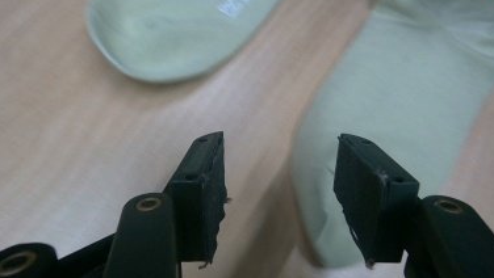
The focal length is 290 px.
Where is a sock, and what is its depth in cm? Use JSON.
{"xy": [442, 45], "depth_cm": 16.6}
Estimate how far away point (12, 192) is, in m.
0.12
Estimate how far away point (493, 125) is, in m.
0.15
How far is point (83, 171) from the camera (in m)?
0.12
